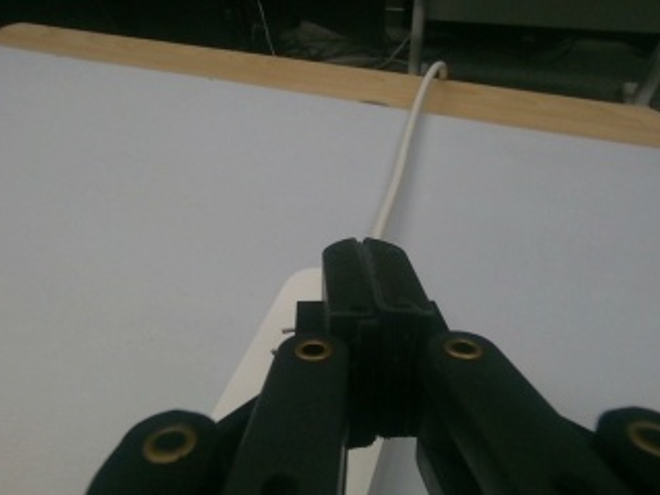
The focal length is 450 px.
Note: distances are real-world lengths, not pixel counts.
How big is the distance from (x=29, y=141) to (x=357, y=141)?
28.2 cm

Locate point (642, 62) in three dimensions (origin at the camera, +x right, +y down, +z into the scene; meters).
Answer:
(1.258, -0.746, 1.851)

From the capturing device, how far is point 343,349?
0.234 ft

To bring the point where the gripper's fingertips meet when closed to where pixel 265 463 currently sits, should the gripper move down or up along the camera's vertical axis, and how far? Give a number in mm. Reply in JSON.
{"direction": "down", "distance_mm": 18}

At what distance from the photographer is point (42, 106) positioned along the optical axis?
416 mm

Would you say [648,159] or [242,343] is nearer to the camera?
[242,343]

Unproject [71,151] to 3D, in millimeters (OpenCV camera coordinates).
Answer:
(-216, -80, 362)

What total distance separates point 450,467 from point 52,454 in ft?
0.670

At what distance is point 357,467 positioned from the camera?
16.4 centimetres

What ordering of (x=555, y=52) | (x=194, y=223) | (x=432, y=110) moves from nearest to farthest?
(x=194, y=223), (x=432, y=110), (x=555, y=52)

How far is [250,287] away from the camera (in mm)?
261

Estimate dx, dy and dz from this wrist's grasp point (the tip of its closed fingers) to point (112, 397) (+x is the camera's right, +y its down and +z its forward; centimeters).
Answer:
(-11.1, 6.7, 10.3)

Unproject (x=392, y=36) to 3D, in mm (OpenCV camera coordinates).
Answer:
(289, -980, 2083)

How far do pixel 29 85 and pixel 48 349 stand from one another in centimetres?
34.4

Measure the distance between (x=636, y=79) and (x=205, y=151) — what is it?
6.483 feet

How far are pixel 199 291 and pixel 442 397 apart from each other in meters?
0.216

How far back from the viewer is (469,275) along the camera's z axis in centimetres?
26.5

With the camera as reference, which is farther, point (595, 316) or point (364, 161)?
point (364, 161)

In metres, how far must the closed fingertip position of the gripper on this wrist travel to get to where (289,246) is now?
0.172

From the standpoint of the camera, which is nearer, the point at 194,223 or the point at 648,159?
the point at 194,223

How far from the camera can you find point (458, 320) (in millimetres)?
244

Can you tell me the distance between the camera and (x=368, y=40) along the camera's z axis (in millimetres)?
2104

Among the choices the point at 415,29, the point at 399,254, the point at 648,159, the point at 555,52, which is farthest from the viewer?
the point at 555,52

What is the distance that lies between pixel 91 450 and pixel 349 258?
17.7 centimetres

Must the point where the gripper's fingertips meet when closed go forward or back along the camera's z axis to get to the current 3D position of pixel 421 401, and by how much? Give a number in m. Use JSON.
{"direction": "back", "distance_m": 0.037}

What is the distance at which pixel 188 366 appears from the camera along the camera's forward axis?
0.227m

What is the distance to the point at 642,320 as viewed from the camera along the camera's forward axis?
0.792ft
